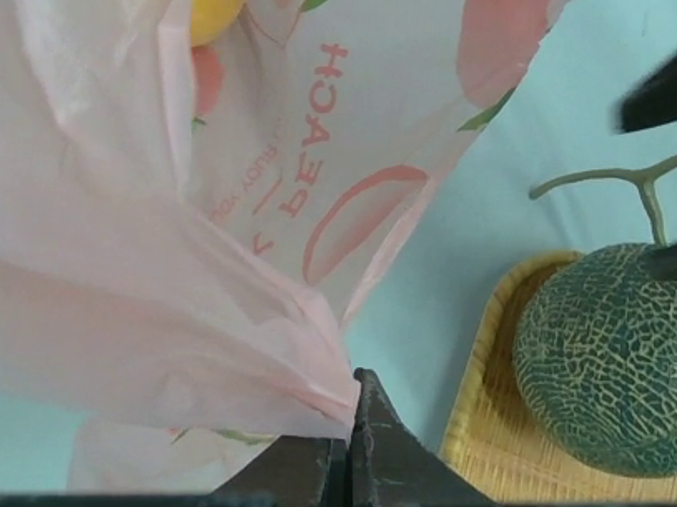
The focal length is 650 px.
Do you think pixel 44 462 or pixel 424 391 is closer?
pixel 44 462

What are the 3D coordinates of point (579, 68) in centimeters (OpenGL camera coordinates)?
(16.3, 12.4, -44.4)

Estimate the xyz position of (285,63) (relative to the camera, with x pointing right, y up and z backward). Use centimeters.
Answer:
(-2.8, 9.9, -35.3)

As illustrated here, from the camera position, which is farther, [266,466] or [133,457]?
[133,457]

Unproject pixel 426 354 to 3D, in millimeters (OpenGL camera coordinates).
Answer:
(51, -59, -370)

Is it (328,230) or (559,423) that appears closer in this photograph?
(559,423)

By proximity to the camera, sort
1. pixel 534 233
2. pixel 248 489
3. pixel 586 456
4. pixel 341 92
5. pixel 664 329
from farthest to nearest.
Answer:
pixel 534 233, pixel 341 92, pixel 586 456, pixel 664 329, pixel 248 489

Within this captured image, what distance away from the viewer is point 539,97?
16.92 inches

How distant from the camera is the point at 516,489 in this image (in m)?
0.35

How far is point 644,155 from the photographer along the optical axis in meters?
0.45

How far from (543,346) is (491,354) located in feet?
0.21

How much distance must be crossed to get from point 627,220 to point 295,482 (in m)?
0.40

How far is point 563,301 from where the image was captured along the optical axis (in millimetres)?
302

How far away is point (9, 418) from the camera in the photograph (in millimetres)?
305

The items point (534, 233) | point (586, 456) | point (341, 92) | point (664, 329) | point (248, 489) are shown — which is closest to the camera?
point (248, 489)

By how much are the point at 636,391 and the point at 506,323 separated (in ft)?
0.34

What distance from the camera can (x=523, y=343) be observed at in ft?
1.04

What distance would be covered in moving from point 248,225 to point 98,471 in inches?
5.72

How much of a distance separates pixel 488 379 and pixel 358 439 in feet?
0.89

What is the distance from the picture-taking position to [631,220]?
0.43 meters

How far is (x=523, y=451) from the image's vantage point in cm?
36.2

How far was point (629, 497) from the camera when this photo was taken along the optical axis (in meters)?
0.38

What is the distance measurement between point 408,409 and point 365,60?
0.19m
